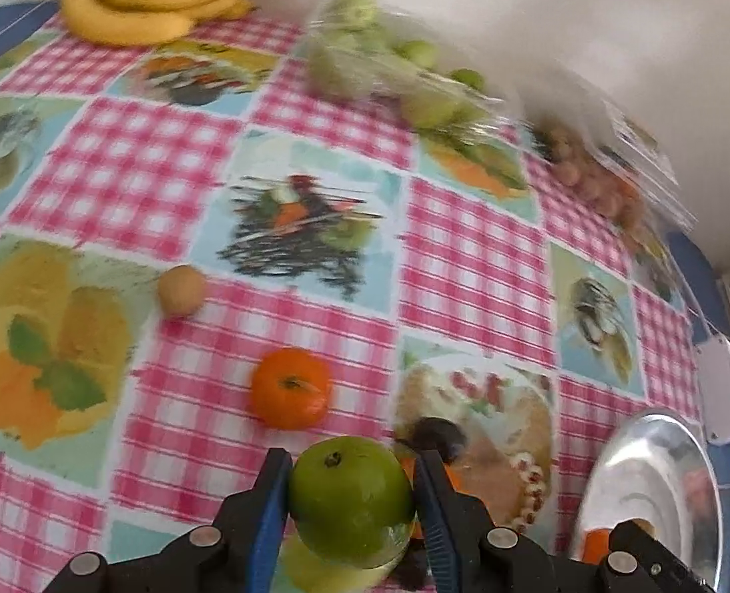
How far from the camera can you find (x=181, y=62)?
11.34 inches

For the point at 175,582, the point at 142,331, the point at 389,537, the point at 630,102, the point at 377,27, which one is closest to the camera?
the point at 175,582

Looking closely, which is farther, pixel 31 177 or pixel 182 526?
pixel 31 177

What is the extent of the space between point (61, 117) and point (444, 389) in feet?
1.08

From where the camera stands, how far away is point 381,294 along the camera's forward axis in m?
0.24

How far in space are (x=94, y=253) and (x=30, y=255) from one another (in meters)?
0.04

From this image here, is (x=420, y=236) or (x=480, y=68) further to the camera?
(x=480, y=68)

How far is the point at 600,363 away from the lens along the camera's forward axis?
0.935 feet

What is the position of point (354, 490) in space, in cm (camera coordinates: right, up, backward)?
(-0.2, -4.9, -9.5)

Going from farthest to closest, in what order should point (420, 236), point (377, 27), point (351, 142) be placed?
point (377, 27), point (351, 142), point (420, 236)

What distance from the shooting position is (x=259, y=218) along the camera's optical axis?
0.23 m

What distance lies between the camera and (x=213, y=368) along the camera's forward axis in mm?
185

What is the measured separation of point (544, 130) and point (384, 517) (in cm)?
47.6

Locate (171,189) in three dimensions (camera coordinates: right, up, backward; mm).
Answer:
(-116, 68, -224)

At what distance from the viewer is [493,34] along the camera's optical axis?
369 mm

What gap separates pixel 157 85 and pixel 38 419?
10.08 inches

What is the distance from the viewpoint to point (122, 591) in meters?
0.05

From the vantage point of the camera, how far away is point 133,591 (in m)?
0.05

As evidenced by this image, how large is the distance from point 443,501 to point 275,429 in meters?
0.12

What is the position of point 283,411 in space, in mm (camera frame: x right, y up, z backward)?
(-34, -48, -164)

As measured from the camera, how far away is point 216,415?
17.5 cm

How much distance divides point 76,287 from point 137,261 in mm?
37

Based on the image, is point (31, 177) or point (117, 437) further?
point (31, 177)
